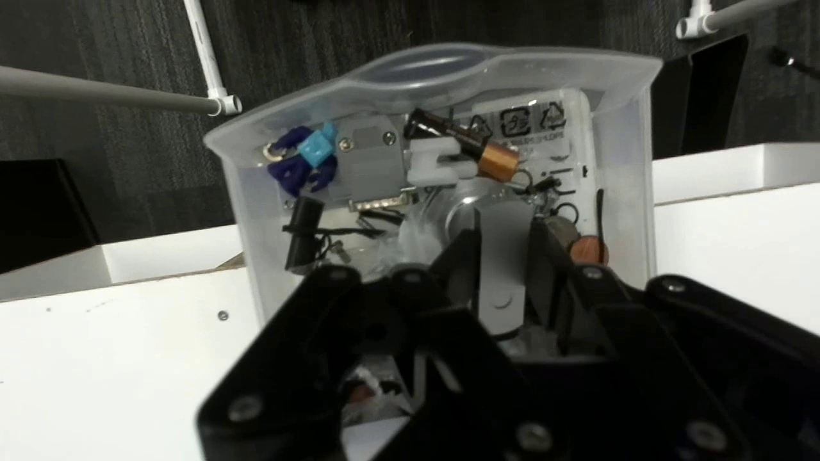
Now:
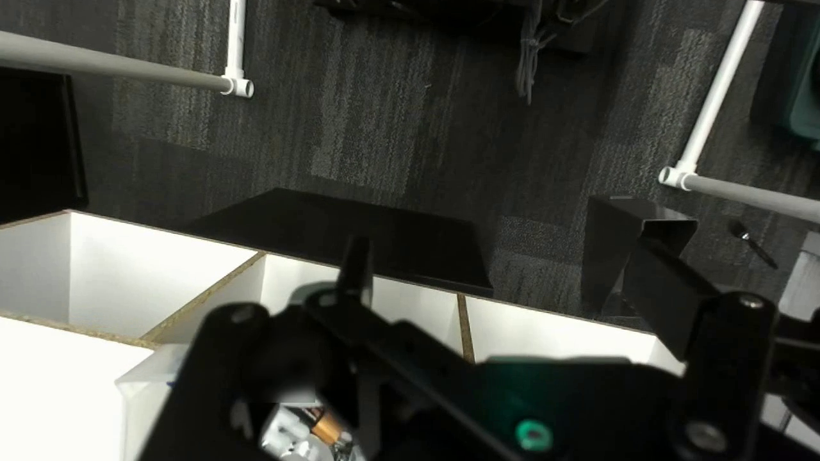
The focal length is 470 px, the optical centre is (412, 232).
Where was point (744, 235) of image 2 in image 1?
[789, 61]
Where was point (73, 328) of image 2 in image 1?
[137, 281]
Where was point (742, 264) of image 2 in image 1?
[797, 92]
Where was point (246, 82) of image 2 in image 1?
[231, 97]
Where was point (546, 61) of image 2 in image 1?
out of view
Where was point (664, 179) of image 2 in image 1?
[682, 33]
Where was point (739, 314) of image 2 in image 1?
on the gripper
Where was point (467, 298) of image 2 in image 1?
hidden
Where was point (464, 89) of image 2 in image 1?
[447, 23]
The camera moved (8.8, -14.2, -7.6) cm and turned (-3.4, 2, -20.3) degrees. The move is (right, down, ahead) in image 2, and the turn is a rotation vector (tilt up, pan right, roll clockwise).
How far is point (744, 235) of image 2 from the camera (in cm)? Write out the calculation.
In image 1: (789, 61)
Lens distortion: small
With the camera's turn undone = (789, 61) rotated by (3.4, -2, 20.3) degrees = (808, 173)
Parallax in x = 808 − 744 = 64 px
Pixels from centre = 808 − 412 = 396 px
Depth = (focal length × move right − pixels from centre × move ahead) ÷ parallax = (470 × 8.8 − 396 × (-7.6)) ÷ 64 = (4136 − (-3009.6)) ÷ 64 = 7145.6 ÷ 64 = 111.7 cm
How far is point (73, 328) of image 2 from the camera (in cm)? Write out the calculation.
In image 1: (137, 281)
Lens distortion: small
With the camera's turn undone = (137, 281) rotated by (3.4, -2, 20.3) degrees = (119, 151)
Parallax in y = 151 − 328 = -177 px
Pixels from centre = 151 − 232 = -81 px
Depth = (focal length × move down − pixels from centre × move ahead) ÷ parallax = (470 × (-14.2) − (-81) × (-7.6)) ÷ (-177) = (-6674 − 615.6) ÷ (-177) = -7289.6 ÷ (-177) = 41.2 cm
